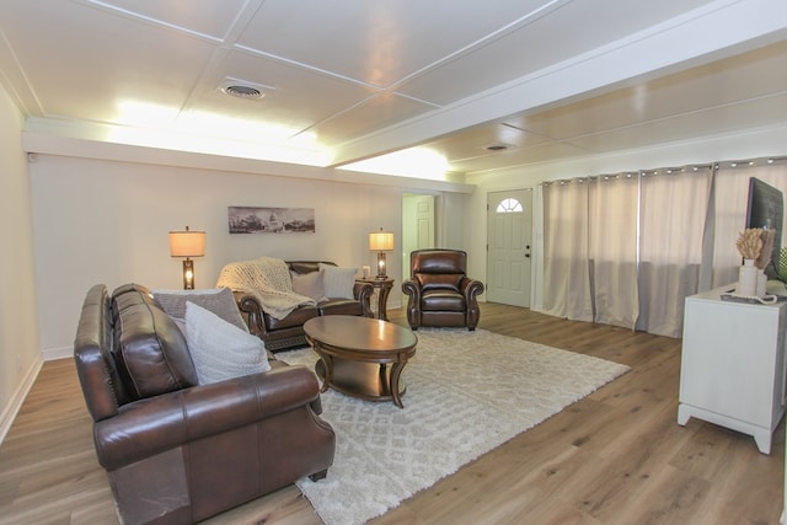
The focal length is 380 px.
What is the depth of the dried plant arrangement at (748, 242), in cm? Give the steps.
Opposite edges: (750, 228), (750, 260)
True size ~ 20.1 cm
Size in pixels = 260 - 228 = 32 px
Depth = focal length * true size / size in pixels = 380 * 20.1 / 32 = 238.7 cm
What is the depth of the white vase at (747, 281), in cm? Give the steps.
Opposite edges: (748, 259), (746, 297)
True size ~ 24.1 cm
Size in pixels = sqrt((748 - 746)**2 + (297 - 259)**2) = 38 px
Depth = focal length * true size / size in pixels = 380 * 24.1 / 38 = 241.0 cm
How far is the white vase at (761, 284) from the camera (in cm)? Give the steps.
Opposite edges: (762, 269), (760, 297)
True size ~ 17.6 cm
Size in pixels = sqrt((762 - 760)**2 + (297 - 269)**2) = 28 px
Depth = focal length * true size / size in pixels = 380 * 17.6 / 28 = 238.9 cm
